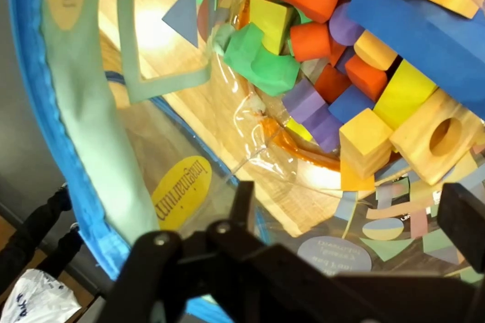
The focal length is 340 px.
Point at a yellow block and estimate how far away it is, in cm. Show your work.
Location: (405, 94)
Endpoints: (388, 83), (416, 109)
Size in the image = sqrt((416 - 388)^2 + (109 - 83)^2) = 38 px
Actual size: about 3.5 cm
Depth = focal length * actual size / size in the image = 340 * 3.5 / 38 = 31.3 cm
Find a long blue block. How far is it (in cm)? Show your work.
Location: (451, 57)
Endpoints: (432, 80), (482, 14)
Size in the image = sqrt((482 - 432)^2 + (80 - 14)^2) = 83 px
Actual size: about 6.5 cm
Depth = focal length * actual size / size in the image = 340 * 6.5 / 83 = 26.6 cm
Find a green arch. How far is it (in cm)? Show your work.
Location: (267, 70)
Endpoints: (229, 35), (292, 88)
Size in the image = sqrt((292 - 229)^2 + (88 - 35)^2) = 82 px
Actual size: about 9.0 cm
Depth = focal length * actual size / size in the image = 340 * 9.0 / 82 = 37.3 cm
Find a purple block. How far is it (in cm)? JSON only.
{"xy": [308, 107], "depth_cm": 35.2}
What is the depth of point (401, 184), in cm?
36.7
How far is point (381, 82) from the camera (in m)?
0.31
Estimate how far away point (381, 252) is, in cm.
27.7
